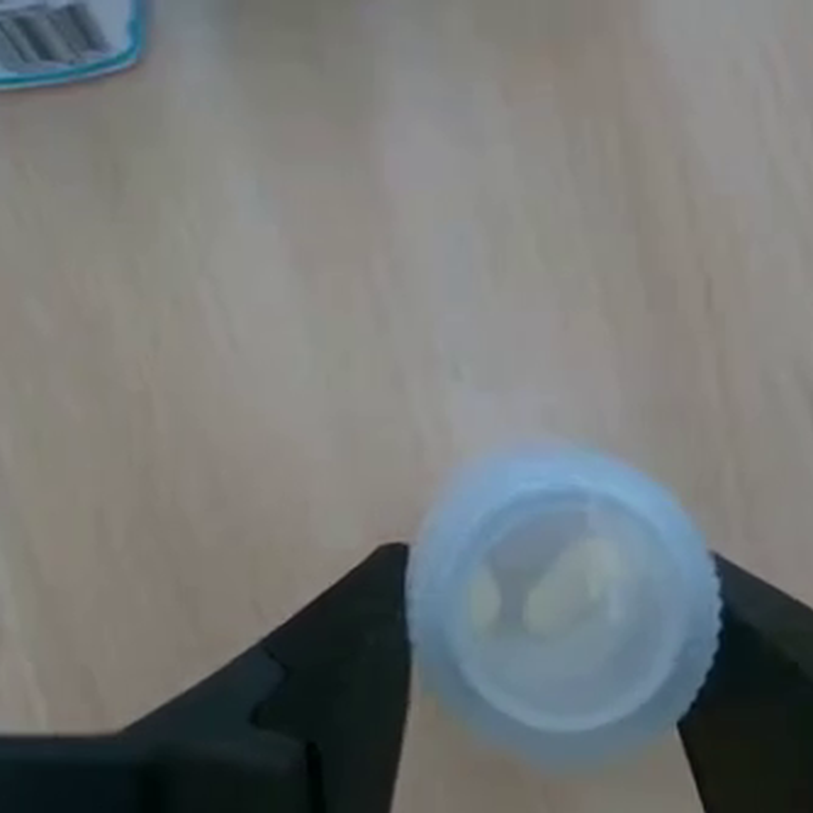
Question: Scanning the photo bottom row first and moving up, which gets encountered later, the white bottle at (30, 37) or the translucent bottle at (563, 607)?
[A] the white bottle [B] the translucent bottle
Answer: A

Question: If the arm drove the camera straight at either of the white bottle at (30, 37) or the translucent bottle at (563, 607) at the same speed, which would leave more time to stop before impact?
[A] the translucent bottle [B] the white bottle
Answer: B

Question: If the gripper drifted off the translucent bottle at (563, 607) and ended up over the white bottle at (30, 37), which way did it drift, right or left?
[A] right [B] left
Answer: B

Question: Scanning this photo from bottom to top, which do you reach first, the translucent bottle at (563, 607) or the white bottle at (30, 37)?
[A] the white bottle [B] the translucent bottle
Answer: B

